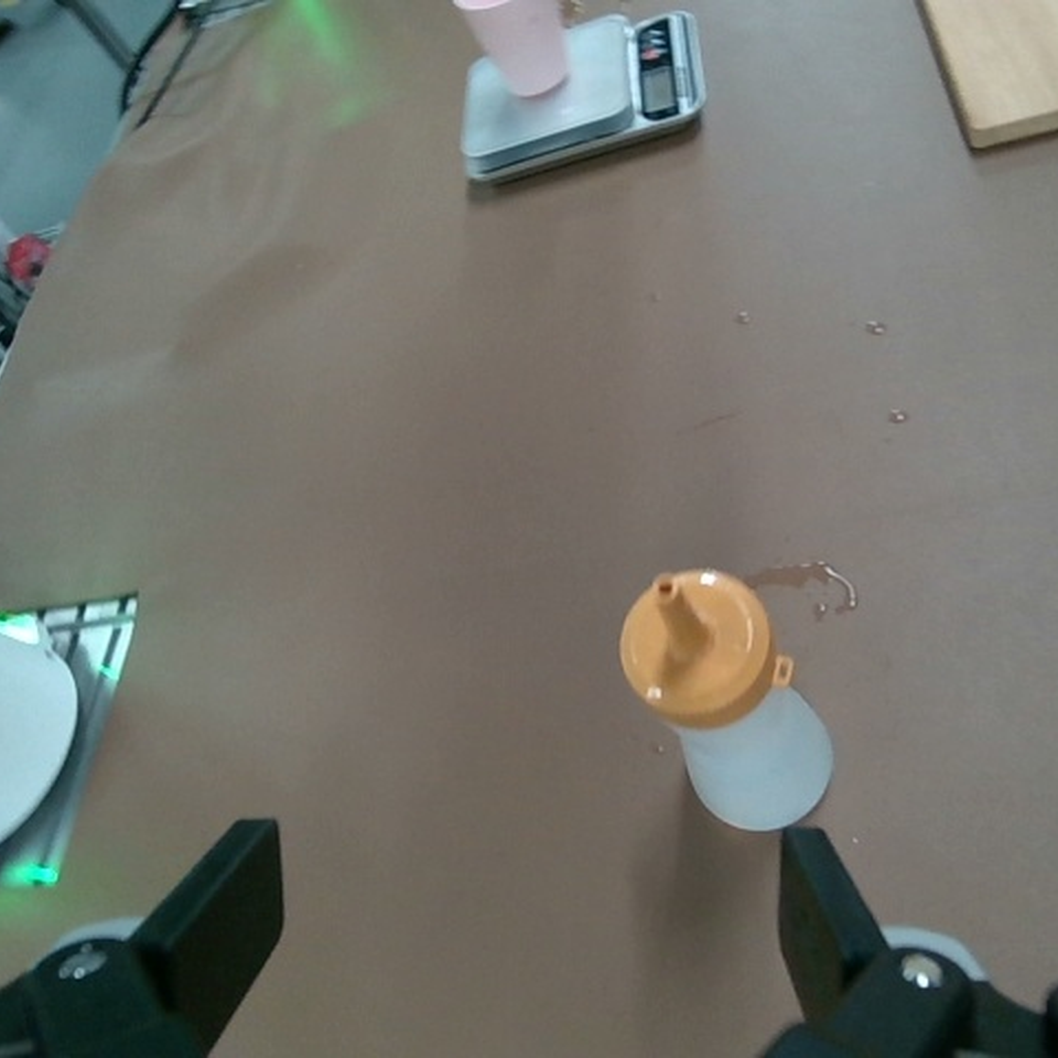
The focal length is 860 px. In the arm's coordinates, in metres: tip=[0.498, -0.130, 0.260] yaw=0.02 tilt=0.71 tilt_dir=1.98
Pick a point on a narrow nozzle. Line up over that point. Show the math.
Narrow nozzle: pixel (688, 638)
Where the gripper would land: (754, 947)
Error right in the image ≈ 0.013 m, after correcting for the viewing angle (in raw pixels, the point is left of the landing spot)
Error up in the image ≈ 0.083 m
Image right, in the arm's axes = (cos(yaw), sin(yaw)) = (cos(0.02), sin(0.02)) = (1.000, 0.020)
Image up, in the arm's axes = (-sin(yaw), cos(yaw)) = (-0.020, 1.000)
Move = error right * image right + error up * image up = 0.013 * (1.000, 0.020) + 0.083 * (-0.020, 1.000) = (0.011, 0.083) m
New position = tip + move = (0.498, -0.130) + (0.011, 0.083) = (0.509, -0.047) m
Length of the move = sqrt(0.011^2 + 0.083^2) = 0.084 m
Lined up to begin with (within 0.02 m)? 0.084 >= 0.02, so no
